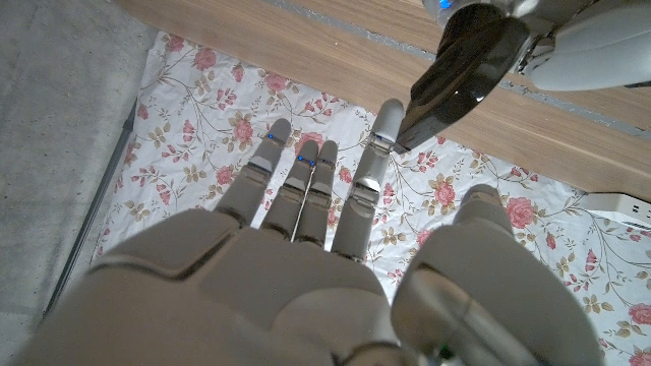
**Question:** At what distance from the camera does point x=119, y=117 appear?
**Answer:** around 65.9 cm

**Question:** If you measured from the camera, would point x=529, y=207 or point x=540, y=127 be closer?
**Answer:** point x=540, y=127

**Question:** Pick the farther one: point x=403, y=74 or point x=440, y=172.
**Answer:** point x=440, y=172

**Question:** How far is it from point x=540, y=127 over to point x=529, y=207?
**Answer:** around 28.9 cm

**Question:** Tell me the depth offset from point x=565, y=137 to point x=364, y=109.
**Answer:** around 20.2 cm

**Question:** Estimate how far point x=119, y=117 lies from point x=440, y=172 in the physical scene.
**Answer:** around 92.8 cm

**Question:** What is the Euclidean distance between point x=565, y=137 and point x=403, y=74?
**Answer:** around 31.5 cm

